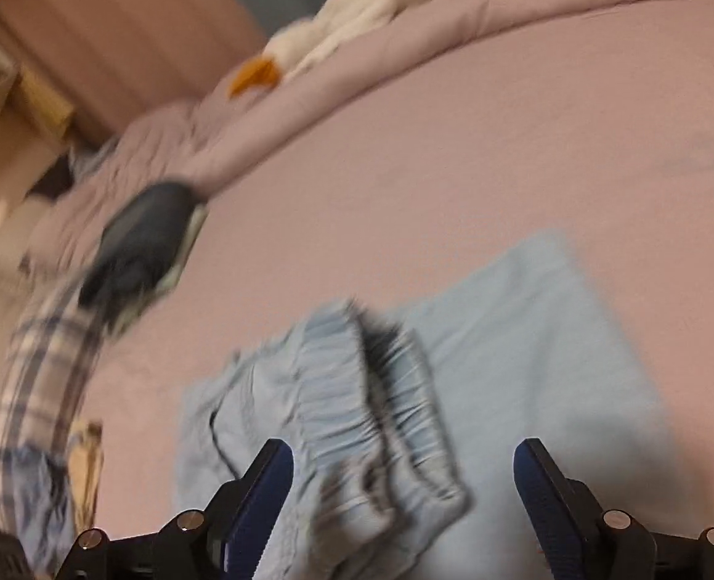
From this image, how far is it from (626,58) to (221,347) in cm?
50.7

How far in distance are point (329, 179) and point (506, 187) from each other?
0.227 metres

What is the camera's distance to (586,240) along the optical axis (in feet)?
0.604

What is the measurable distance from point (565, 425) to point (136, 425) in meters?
0.435

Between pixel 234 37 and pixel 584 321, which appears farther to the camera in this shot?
pixel 234 37

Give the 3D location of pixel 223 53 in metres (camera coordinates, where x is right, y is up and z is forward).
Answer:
(-0.540, 0.930, 1.217)

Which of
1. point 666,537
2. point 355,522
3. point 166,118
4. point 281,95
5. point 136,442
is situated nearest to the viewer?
point 666,537

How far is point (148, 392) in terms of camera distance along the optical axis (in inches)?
15.63

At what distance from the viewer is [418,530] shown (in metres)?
0.136

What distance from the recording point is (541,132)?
0.876 feet

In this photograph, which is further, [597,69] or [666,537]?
[597,69]

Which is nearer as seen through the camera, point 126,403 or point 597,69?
point 597,69

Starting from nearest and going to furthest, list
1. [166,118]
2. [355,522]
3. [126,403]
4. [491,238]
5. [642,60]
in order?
[355,522]
[491,238]
[642,60]
[126,403]
[166,118]

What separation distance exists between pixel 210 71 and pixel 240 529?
1615 millimetres

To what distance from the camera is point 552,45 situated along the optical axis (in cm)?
36.3

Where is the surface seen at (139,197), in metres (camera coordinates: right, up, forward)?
(-0.403, 0.181, 0.611)

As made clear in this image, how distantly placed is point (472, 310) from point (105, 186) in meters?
1.142

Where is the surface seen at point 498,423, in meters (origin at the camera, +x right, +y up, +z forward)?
(0.062, -0.058, 0.153)

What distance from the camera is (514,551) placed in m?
0.114

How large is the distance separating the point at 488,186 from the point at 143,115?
1661mm

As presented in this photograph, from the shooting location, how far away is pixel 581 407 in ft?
0.445

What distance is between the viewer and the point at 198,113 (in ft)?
3.793

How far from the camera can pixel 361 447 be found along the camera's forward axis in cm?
15.4
